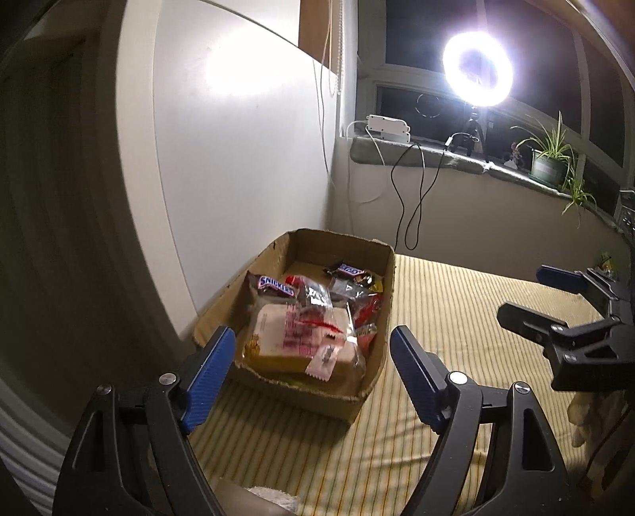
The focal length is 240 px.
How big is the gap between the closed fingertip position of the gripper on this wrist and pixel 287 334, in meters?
0.102

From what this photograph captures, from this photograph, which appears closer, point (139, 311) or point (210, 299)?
point (139, 311)

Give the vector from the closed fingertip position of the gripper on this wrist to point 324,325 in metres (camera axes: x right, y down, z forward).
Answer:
(0.010, 0.023, 0.092)

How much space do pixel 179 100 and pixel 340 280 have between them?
0.278 meters

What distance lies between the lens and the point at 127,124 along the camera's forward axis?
0.355ft

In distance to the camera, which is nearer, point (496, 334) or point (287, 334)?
point (287, 334)

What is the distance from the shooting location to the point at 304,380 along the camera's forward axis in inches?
8.33

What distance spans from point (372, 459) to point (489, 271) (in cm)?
78.1

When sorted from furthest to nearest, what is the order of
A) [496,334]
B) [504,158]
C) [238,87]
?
[504,158]
[496,334]
[238,87]

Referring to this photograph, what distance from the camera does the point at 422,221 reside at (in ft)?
2.273

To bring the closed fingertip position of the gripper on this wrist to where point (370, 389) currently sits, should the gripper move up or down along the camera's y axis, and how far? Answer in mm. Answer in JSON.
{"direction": "down", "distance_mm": 57}

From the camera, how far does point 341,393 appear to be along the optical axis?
0.209m

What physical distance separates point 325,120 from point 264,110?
1.030 ft

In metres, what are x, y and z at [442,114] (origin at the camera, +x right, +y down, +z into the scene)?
(0.867, -0.997, 1.246)

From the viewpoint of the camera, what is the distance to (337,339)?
22.0 cm

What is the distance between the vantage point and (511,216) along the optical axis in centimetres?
57.8

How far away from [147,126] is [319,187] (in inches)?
20.38

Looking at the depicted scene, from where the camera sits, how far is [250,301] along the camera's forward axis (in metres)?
0.274

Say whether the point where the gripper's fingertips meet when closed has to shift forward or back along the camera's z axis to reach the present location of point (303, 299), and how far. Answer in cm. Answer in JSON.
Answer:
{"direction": "forward", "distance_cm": 10.0}

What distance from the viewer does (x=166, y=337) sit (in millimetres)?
205

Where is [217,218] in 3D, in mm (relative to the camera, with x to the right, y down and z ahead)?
(-106, -49, 253)

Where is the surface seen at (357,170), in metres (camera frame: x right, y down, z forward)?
(0.133, -0.280, 0.689)

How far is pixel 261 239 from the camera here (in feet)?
1.213

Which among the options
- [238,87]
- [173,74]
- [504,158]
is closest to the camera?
[173,74]

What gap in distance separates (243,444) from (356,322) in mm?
186

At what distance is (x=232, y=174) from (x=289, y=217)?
209 mm
